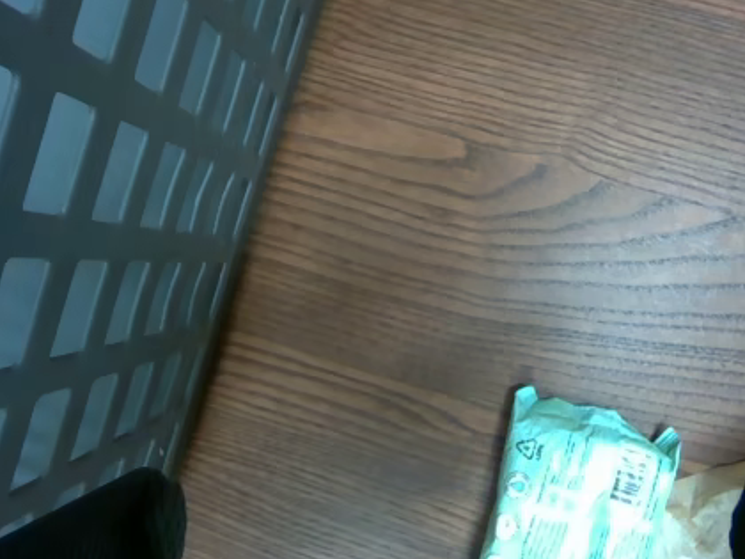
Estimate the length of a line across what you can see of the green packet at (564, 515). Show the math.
True span ~ 7.1 cm
Edges: (496, 500), (654, 536)
Span in the image = sqrt((654 - 496)**2 + (536 - 500)**2) = 162 px
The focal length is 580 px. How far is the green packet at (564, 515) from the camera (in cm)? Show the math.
Distance = focal length * true span / span in the image = 580 * 7.1 / 162 = 25.4 cm
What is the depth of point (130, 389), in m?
0.205
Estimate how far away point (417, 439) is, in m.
0.288
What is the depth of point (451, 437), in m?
0.286
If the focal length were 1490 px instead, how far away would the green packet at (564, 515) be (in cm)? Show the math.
Distance = focal length * true span / span in the image = 1490 * 7.1 / 162 = 65.3 cm
